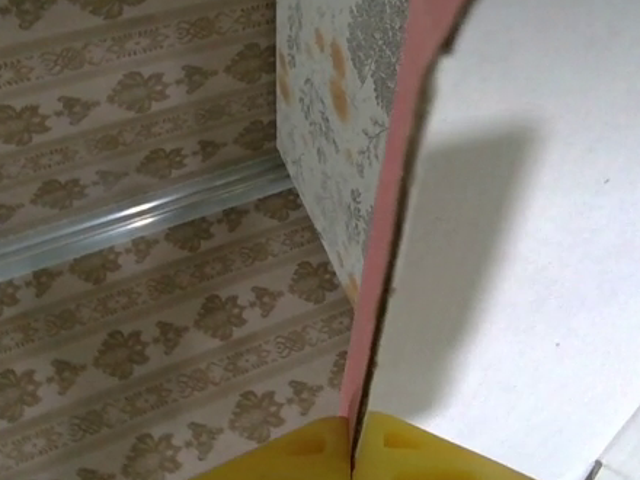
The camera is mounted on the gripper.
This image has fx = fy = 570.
- camera-to-spot at pixel <278, 88> distance: 0.694 m.
- camera-to-spot at pixel <0, 390> distance: 0.724 m.
- camera-to-spot at pixel <200, 122> distance: 0.734 m.
- camera-to-spot at pixel <66, 227> distance: 0.793 m.
- camera-to-spot at pixel <282, 268> distance: 0.819 m.
- camera-to-spot at pixel <58, 394> distance: 0.726 m.
- 3D dist the spot at pixel <200, 122> to the spot at pixel <58, 394>: 0.386 m.
